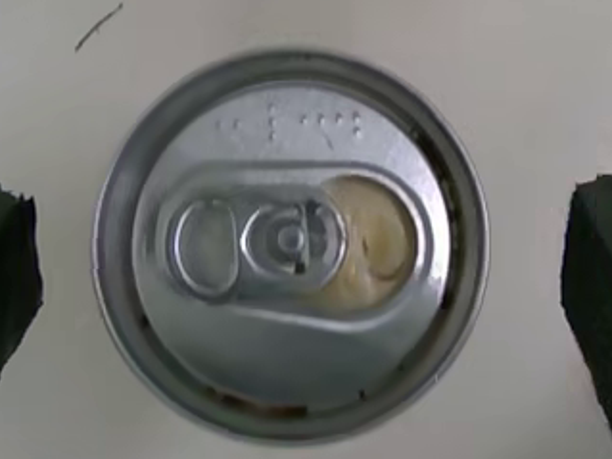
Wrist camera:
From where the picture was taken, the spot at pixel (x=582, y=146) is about 10 in away.
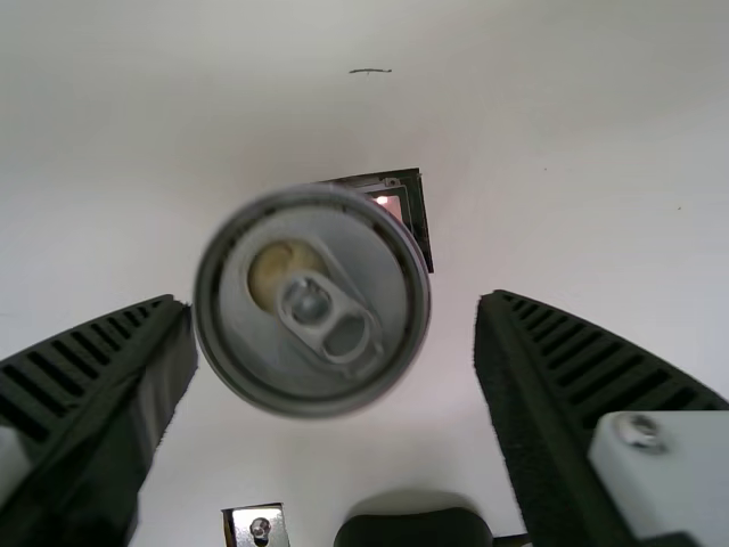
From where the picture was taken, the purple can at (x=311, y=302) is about 4 in away.
